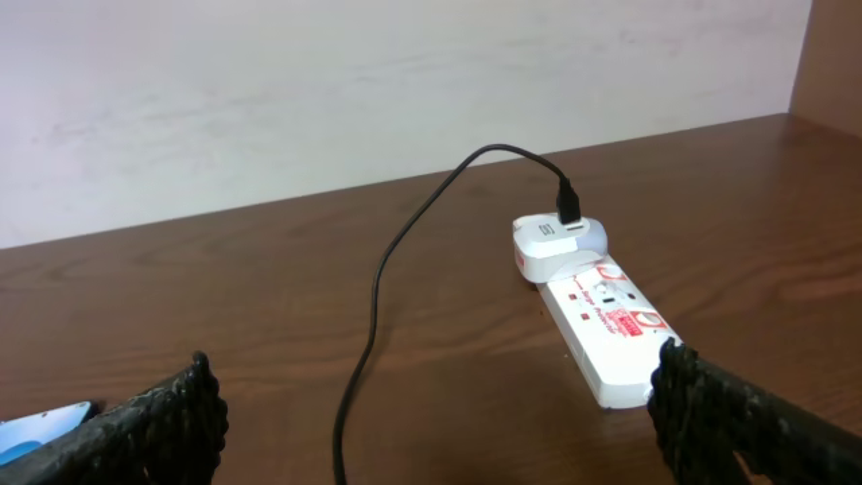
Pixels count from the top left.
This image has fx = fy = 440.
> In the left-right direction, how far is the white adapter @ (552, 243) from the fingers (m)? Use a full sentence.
Seen from the wrist camera, the white adapter @ (552, 243) is offset from the fingertips by 0.093 meters to the right.
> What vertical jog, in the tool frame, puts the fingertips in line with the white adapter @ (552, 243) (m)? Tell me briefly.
It's 0.067 meters down in the gripper's frame.
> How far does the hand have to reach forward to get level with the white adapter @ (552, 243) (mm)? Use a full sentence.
The forward offset of the white adapter @ (552, 243) from the gripper's fingertips along the gripper's pointing direction is 228 millimeters.
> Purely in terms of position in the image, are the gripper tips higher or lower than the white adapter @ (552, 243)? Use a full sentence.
The gripper tips are lower in the image.
